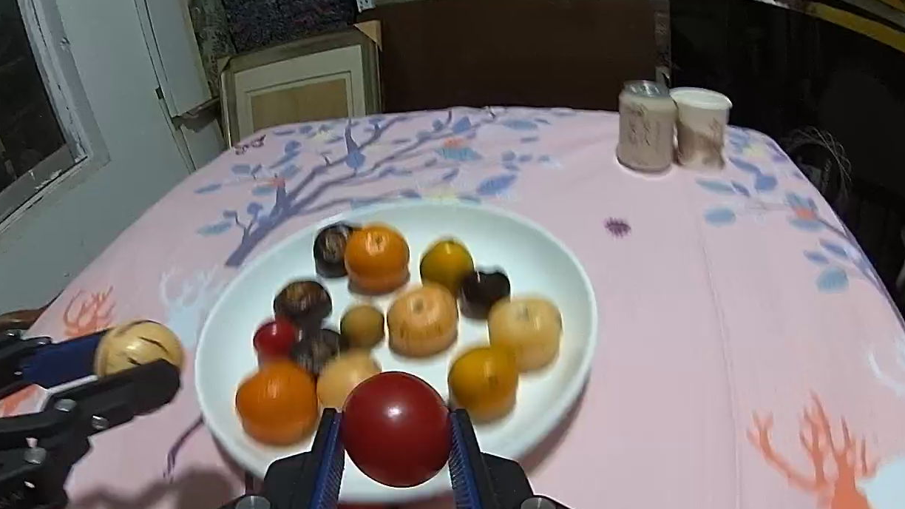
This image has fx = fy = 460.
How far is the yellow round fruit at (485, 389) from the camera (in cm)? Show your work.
Real size ~ 3.9 cm
Endpoints: (478, 347), (490, 420)
Size in the image = sqrt((490 - 478)**2 + (420 - 347)**2) = 74 px
Depth = focal length * real size / size in the image = 460 * 3.9 / 74 = 24.2 cm
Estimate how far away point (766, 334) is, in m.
0.24
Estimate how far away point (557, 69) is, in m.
1.13
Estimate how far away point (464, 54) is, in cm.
120.0
